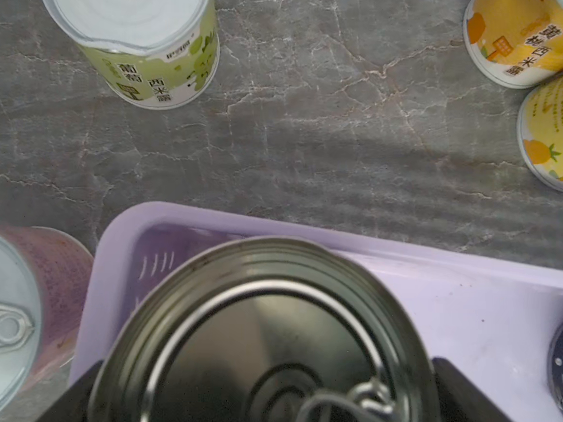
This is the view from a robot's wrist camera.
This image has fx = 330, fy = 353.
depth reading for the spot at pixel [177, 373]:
78 millimeters.
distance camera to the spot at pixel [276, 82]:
207 millimeters.
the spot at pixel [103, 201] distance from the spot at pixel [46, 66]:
85 millimeters.
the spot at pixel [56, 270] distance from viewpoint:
142 millimeters.
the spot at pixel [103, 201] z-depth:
187 millimeters.
